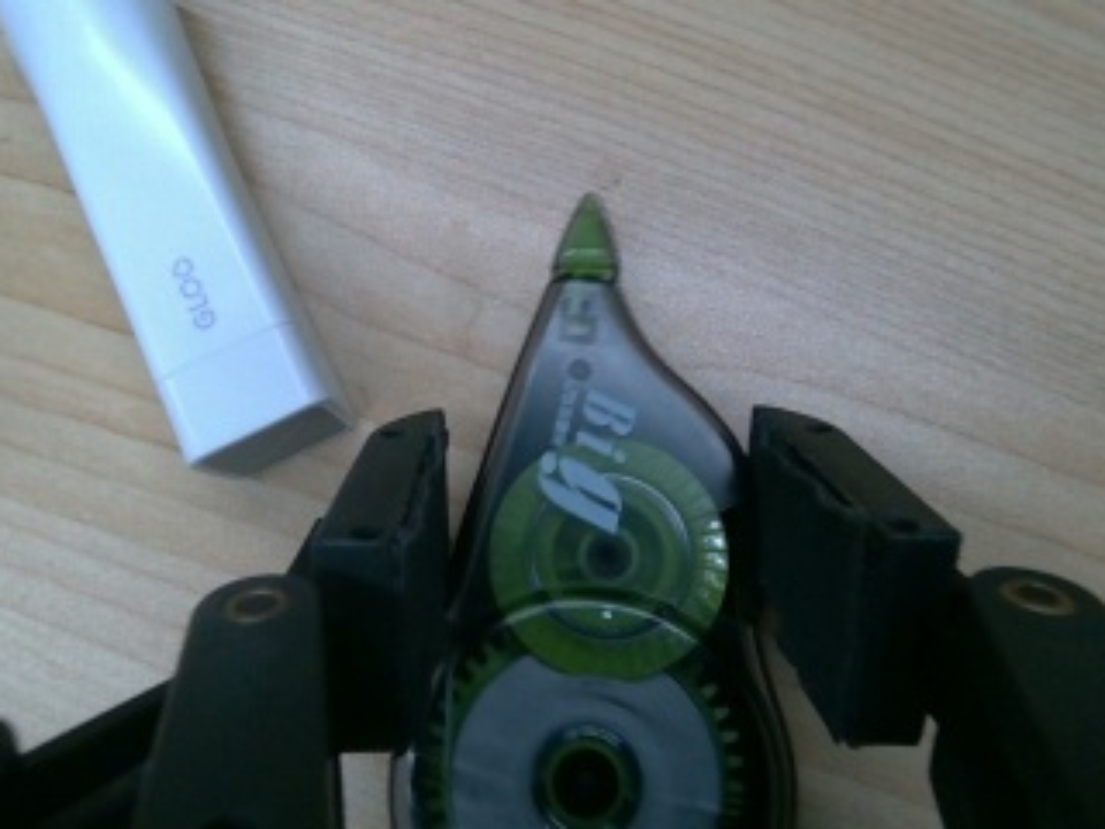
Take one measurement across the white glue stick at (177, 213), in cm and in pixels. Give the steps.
Real size ≈ 2.1 cm
Edge pixels: (98, 247), (244, 185)
Apparent size = √((244 - 98)² + (247 - 185)²) = 159 px
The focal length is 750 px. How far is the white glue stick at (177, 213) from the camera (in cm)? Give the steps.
Depth = focal length × real size / apparent size = 750 × 2.1 / 159 = 9.9 cm
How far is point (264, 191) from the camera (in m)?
0.123
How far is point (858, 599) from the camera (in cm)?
6.9
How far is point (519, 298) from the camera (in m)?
0.119
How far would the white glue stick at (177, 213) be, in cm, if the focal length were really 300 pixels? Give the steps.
Depth = focal length × real size / apparent size = 300 × 2.1 / 159 = 4.0 cm
